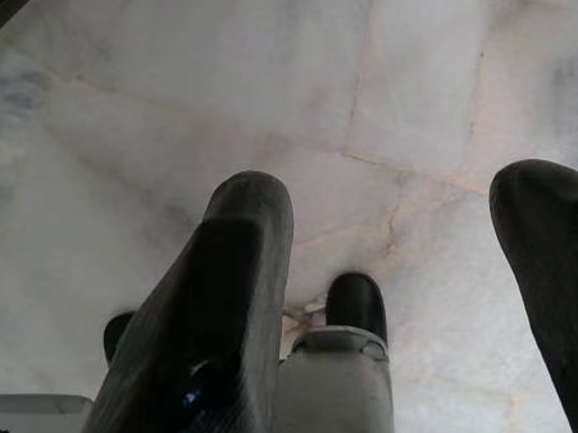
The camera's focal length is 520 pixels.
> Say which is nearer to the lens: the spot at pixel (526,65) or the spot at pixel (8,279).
The spot at pixel (526,65).
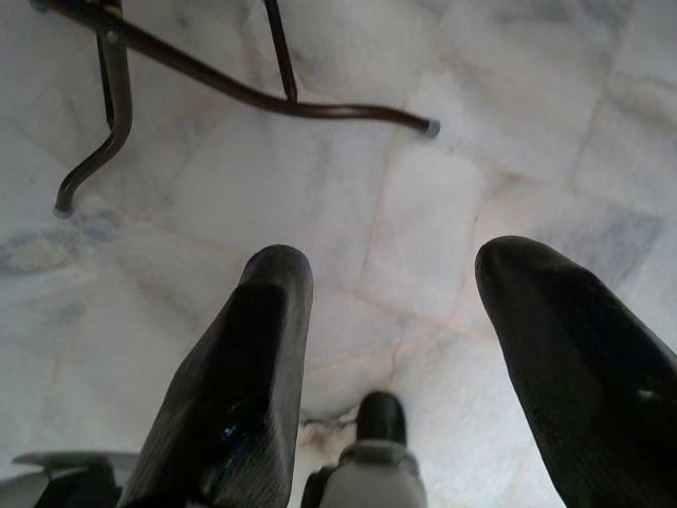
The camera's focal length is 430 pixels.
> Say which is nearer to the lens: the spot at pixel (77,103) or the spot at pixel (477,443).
The spot at pixel (477,443).
